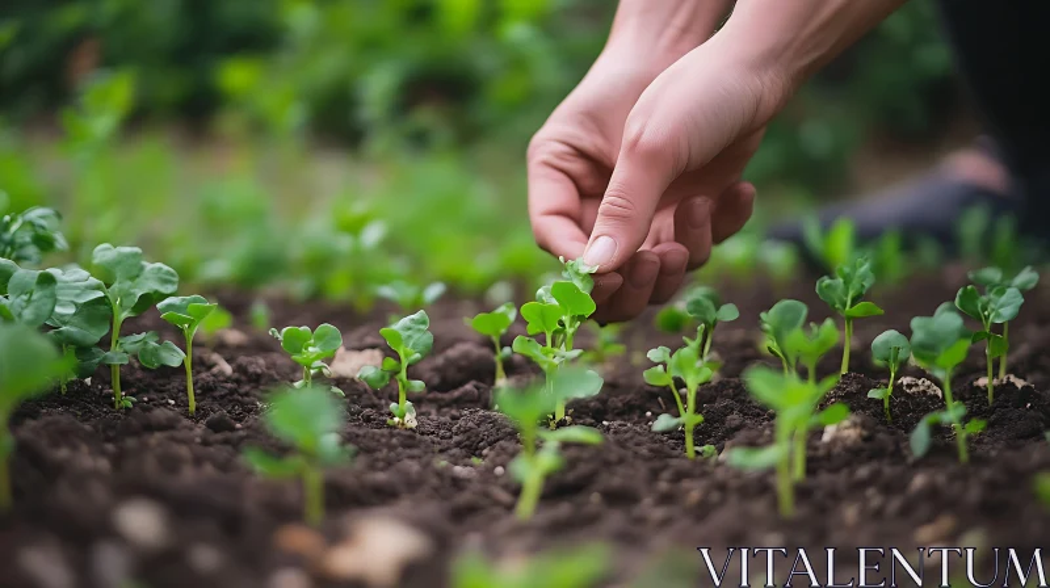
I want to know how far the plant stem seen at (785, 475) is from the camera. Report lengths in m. 0.494m.
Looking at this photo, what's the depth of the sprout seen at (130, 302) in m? 0.585m.
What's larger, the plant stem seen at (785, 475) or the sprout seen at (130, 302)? The sprout.
